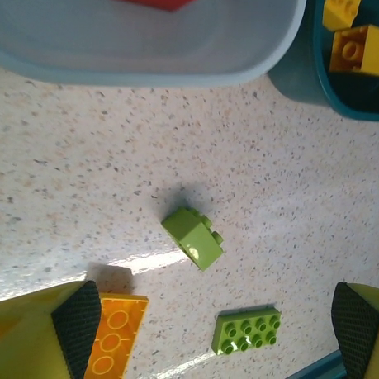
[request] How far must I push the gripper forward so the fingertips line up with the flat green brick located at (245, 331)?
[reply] 11.9cm
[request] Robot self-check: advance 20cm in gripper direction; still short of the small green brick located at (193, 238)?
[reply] no
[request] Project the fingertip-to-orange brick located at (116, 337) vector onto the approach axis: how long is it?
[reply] 6.8cm
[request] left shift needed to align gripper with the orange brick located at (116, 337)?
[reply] yes
